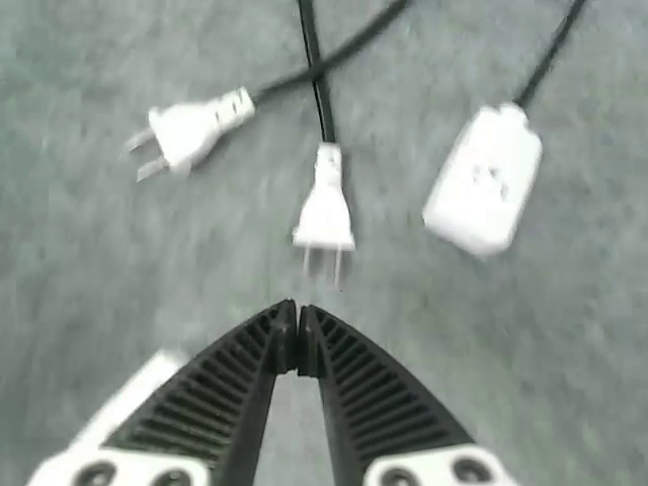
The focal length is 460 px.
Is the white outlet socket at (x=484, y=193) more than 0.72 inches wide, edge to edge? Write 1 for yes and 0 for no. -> 1
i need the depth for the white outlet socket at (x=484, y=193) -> 17.0 centimetres, roughly.
